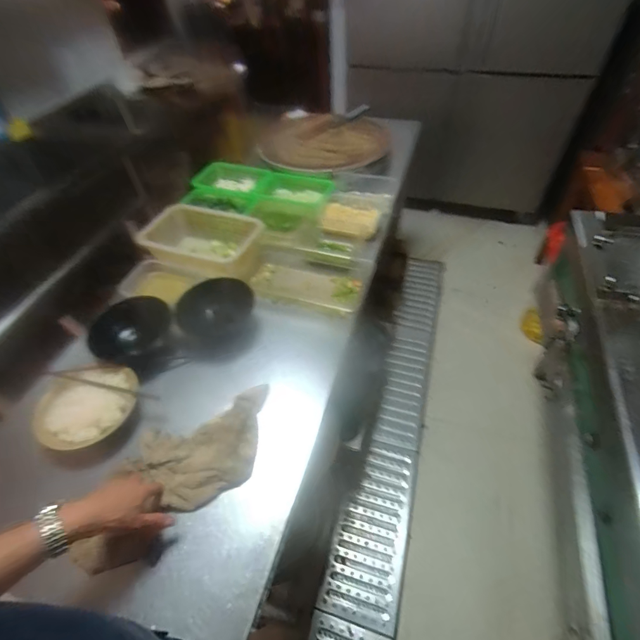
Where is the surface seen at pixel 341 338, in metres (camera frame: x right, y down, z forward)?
(0.047, 0.041, 0.812)

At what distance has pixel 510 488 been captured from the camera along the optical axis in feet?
4.46

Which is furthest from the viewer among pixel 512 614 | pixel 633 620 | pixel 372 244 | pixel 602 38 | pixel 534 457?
pixel 602 38

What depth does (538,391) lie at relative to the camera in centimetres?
149.7

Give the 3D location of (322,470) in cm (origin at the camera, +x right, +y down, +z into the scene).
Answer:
(0.5, 35.5, 86.7)

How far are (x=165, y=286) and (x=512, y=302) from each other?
5.124 ft

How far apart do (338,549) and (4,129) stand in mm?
1815

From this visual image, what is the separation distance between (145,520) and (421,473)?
1.33 metres

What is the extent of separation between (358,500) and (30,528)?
1.04 metres

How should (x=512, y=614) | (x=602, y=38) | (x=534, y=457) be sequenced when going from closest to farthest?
(x=512, y=614) → (x=534, y=457) → (x=602, y=38)

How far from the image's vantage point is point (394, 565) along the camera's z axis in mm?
1159

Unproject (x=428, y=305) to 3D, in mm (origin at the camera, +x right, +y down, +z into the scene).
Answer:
(516, -71, 1755)

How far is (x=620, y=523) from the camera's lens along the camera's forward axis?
0.70m

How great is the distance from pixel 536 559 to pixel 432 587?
0.36 metres

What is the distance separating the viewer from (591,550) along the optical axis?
2.381 ft

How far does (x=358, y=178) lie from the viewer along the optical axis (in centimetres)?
108.4

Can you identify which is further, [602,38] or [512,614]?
[602,38]

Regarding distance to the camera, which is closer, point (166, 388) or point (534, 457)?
point (166, 388)

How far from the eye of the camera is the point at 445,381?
5.612 ft

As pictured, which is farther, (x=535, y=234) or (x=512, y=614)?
(x=535, y=234)

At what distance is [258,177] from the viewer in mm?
1135

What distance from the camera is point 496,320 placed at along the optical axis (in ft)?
5.79

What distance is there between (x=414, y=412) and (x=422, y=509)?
1.405 ft
